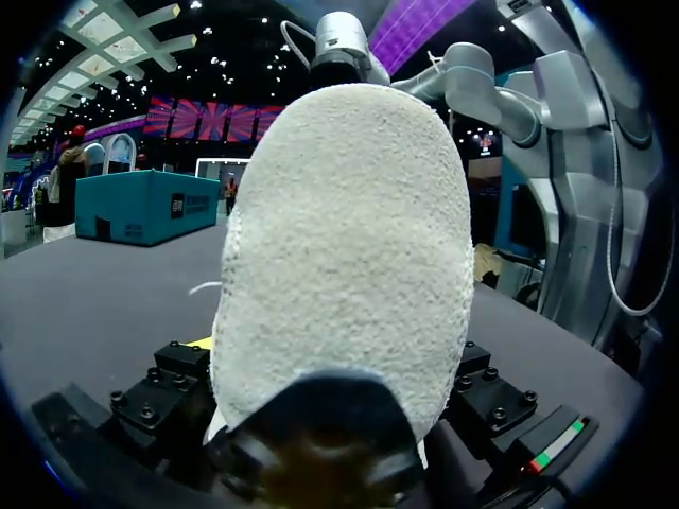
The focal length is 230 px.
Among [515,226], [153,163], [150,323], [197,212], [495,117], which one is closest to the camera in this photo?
[150,323]

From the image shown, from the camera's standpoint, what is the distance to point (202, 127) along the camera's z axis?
4.070 m

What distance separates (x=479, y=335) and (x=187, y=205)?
59.0 cm

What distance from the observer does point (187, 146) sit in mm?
4047

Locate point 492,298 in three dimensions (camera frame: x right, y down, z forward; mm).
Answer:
(253, 70, 283)

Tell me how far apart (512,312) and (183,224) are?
654 mm

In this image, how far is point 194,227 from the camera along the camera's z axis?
1.645ft

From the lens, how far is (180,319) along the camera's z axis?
0.488ft

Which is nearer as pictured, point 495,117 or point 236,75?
point 495,117

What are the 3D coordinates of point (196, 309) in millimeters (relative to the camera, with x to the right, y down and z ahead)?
(-121, 49, 171)

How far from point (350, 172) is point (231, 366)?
5.5cm

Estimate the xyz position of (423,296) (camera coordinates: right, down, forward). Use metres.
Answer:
(0.020, 0.009, 0.046)

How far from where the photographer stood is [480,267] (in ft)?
6.762

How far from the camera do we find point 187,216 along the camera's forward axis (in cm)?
45.4

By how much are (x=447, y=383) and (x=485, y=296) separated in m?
0.326

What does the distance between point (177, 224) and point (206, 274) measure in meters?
0.259

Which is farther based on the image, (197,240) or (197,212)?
(197,212)

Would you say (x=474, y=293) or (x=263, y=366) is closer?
(x=263, y=366)

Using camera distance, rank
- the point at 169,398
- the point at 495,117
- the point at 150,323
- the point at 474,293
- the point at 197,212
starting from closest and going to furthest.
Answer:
the point at 169,398 → the point at 150,323 → the point at 474,293 → the point at 495,117 → the point at 197,212

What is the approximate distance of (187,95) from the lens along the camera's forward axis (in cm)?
357.5

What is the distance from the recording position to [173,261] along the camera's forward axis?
0.274 meters

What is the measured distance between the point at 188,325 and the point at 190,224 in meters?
0.427

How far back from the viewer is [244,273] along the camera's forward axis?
49 millimetres
